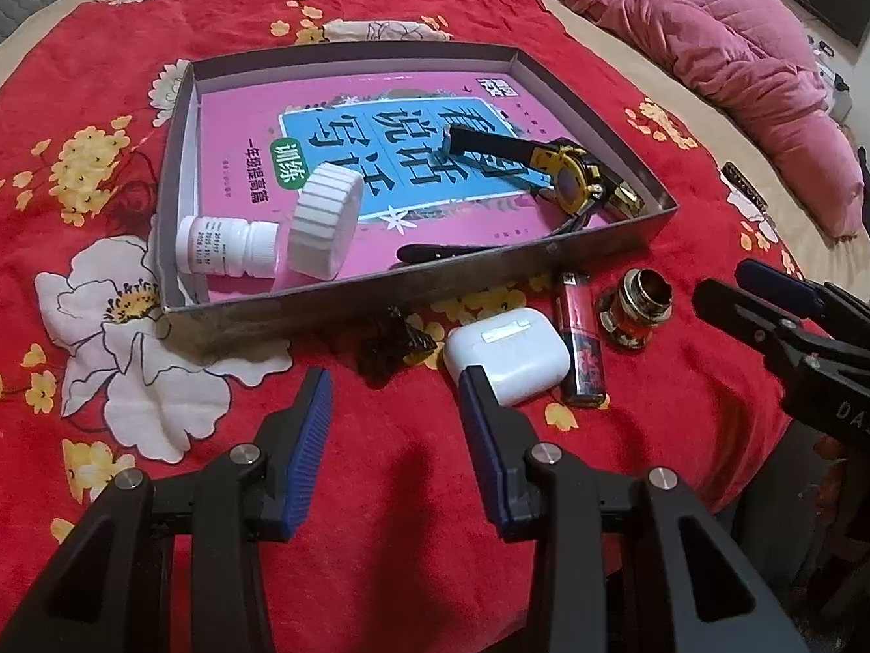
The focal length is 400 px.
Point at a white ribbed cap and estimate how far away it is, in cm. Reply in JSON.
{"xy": [325, 219], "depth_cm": 15.2}
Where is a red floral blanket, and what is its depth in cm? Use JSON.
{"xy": [64, 360], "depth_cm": 13.7}
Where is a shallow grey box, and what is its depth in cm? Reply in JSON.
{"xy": [206, 325], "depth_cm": 14.5}
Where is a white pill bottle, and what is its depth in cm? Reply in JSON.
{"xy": [209, 246], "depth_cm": 15.9}
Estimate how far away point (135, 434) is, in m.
0.125
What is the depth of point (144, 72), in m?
0.276
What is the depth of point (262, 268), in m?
0.169
